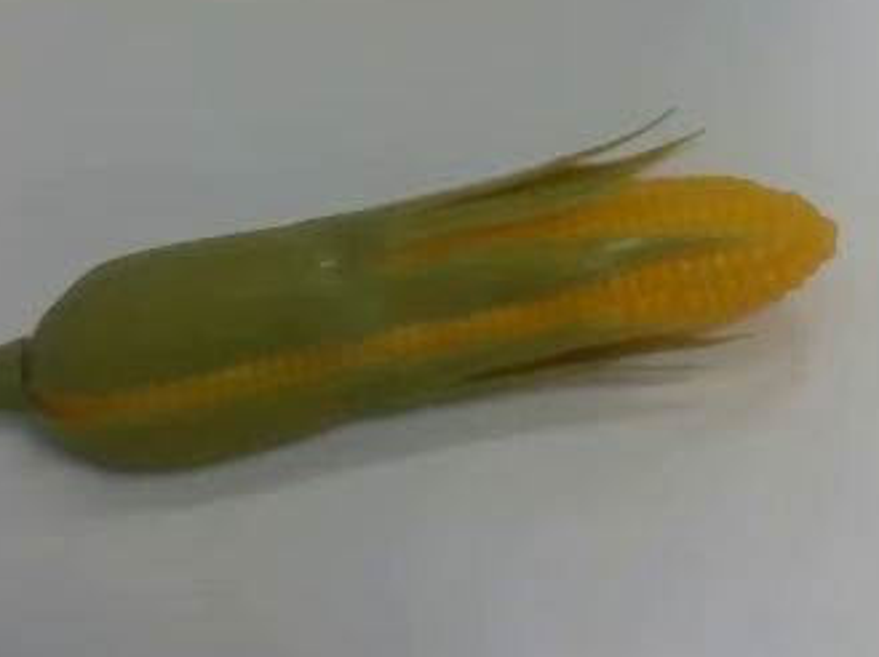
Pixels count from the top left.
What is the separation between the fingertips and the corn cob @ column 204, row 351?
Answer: 10.0 inches away.
